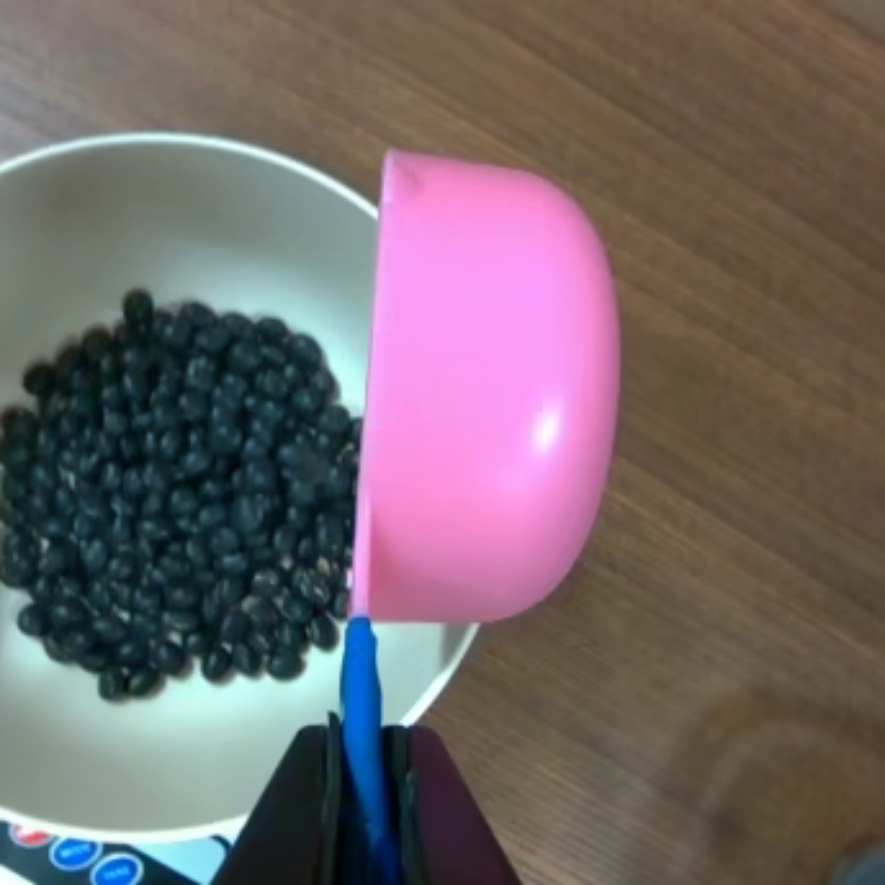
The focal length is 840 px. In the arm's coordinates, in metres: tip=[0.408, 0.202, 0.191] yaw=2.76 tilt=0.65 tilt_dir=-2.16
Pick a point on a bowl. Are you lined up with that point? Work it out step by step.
Bowl: pixel (191, 217)
Where the gripper would land if it went straight down: (291, 684)
Error right in the picture ≈ -0.034 m
Error up in the picture ≈ 0.130 m
Picture right, in the arm's axes = (cos(yaw), sin(yaw)) = (cos(2.76), sin(2.76)) = (-0.928, 0.372)
Picture up, in the arm's axes = (-sin(yaw), cos(yaw)) = (-0.372, -0.928)
Move = error right * picture right + error up * picture up = -0.034 * (-0.928, 0.372) + 0.130 * (-0.372, -0.928) = (-0.017, -0.133) m
New position = tip + move = (0.408, 0.202) + (-0.017, -0.133) = (0.391, 0.069) m
Distance to move = sqrt((-0.017)^2 + (-0.133)^2) = 0.134 m
Lined up (within 0.02 m)? 0.134 >= 0.02, so no
